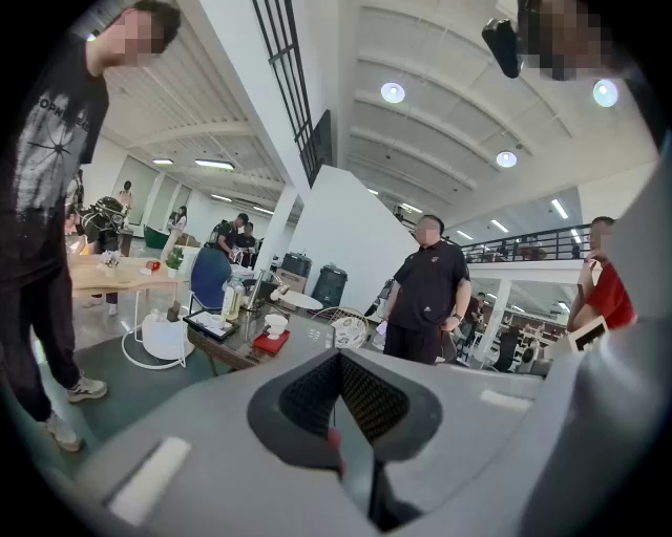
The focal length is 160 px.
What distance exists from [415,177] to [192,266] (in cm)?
737.4

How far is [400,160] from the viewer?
16.593ft

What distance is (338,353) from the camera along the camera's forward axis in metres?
0.10

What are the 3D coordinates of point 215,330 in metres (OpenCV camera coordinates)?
(-0.486, 0.243, 0.519)

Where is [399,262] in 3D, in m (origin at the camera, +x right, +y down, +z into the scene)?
(1.554, -0.187, 3.837)

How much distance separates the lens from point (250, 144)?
2.14 meters

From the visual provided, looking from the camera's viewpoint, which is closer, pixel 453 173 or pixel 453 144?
pixel 453 144

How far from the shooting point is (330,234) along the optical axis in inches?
149.83

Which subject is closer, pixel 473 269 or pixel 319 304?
pixel 319 304

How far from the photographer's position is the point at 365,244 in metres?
3.81

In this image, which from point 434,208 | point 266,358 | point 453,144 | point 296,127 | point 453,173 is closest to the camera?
point 266,358

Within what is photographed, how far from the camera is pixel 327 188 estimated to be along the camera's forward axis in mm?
3863

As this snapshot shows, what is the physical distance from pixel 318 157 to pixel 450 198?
575.0cm

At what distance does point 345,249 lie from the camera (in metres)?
3.79

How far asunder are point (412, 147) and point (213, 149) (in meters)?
5.80

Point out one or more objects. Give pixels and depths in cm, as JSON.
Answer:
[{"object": "cup", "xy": [276, 325], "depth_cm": 63.9}]

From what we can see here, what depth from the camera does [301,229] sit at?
3.82 m

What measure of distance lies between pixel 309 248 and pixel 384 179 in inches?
197.93
